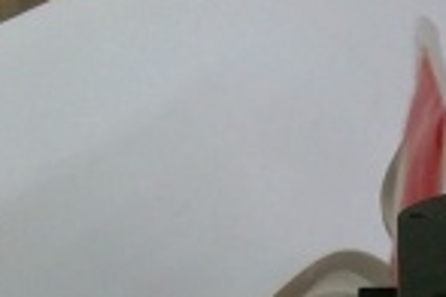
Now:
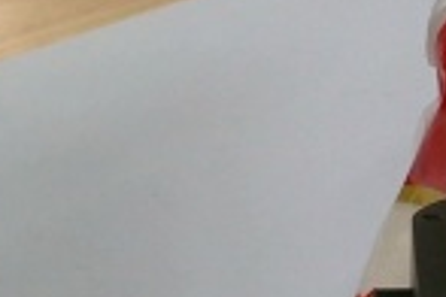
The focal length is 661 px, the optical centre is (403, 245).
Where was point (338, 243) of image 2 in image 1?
out of view
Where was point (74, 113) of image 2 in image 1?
out of view
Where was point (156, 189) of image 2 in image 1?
out of view
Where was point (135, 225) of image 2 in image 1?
out of view
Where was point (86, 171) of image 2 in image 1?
out of view
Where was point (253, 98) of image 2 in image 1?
out of view
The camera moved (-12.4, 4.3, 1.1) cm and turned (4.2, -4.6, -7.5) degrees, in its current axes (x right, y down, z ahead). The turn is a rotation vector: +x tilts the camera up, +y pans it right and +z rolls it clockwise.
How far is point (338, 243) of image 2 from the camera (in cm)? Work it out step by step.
Match in image 1: out of view, so can't triangulate
Estimated depth ~ 30.0 cm
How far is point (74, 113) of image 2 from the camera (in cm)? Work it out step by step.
Match in image 1: out of view, so can't triangulate
Estimated depth ~ 29.1 cm
